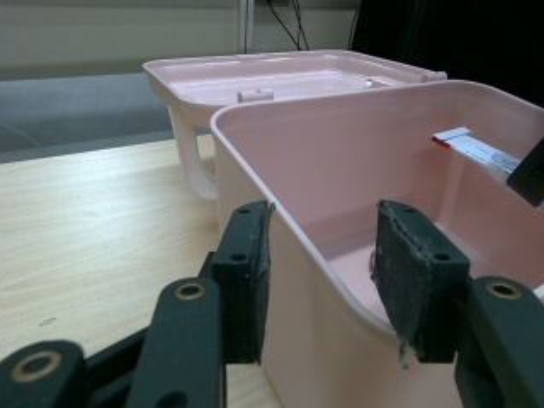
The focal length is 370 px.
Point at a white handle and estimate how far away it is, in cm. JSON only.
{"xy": [199, 179], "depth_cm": 27.7}
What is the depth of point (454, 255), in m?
0.074
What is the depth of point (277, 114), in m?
0.211
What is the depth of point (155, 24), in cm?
131.6
